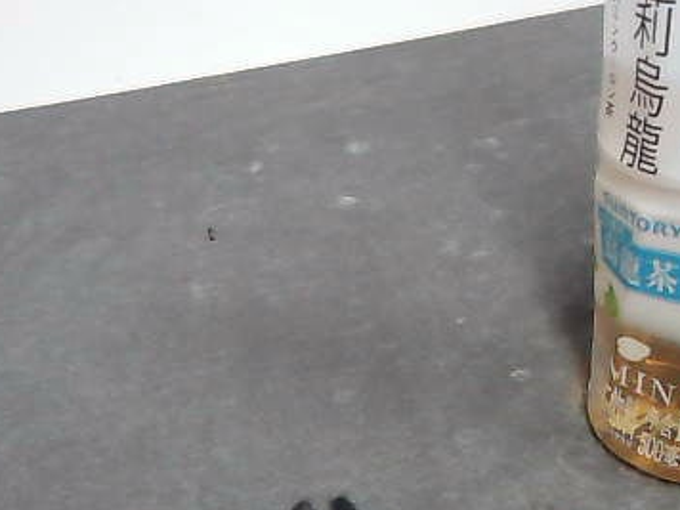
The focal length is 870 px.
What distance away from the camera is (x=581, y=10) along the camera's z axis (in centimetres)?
70.8

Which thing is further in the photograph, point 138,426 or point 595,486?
point 138,426

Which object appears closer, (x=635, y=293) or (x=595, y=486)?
(x=635, y=293)

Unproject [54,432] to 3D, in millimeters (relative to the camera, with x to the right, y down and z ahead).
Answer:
(-111, 69, 331)

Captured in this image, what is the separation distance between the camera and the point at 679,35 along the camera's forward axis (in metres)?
0.201

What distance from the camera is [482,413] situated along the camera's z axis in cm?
30.9

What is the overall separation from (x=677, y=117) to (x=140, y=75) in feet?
1.792

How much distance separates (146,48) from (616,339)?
52.1 cm

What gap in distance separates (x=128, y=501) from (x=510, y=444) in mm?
133

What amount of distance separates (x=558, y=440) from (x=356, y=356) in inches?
3.59

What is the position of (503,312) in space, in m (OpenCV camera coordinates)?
(0.068, 0.024, 0.363)

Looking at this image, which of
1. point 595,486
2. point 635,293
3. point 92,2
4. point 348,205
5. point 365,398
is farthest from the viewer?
point 92,2

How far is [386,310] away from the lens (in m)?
0.376

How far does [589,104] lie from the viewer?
1.790 feet

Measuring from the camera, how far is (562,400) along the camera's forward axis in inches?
12.25

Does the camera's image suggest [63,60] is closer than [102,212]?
No

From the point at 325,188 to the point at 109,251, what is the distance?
0.405 feet

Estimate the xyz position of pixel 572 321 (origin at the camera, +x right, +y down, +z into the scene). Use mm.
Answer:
(94, 27, 352)

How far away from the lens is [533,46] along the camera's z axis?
2.129 ft

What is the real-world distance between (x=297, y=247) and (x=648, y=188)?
23.5 centimetres

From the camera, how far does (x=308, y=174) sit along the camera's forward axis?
50.9cm

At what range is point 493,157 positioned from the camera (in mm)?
497

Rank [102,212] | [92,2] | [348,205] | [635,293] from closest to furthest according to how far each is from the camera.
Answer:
[635,293] → [348,205] → [102,212] → [92,2]
